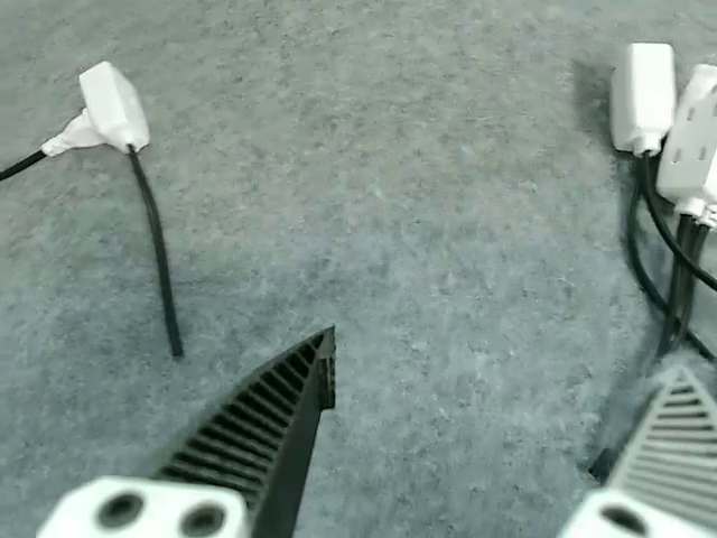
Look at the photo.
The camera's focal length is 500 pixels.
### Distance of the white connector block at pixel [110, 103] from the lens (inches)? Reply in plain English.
That's 11.1 inches.

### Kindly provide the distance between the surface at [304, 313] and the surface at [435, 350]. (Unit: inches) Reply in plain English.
Close to 2.6 inches.

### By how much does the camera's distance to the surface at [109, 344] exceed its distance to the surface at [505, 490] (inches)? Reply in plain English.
It's 1.8 inches deeper.

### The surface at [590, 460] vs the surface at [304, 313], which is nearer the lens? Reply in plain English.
The surface at [590, 460] is nearer the lens.

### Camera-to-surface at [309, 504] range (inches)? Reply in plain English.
Estimated at 8.7 inches.

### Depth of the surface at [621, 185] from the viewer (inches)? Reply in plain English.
10.1 inches or so.

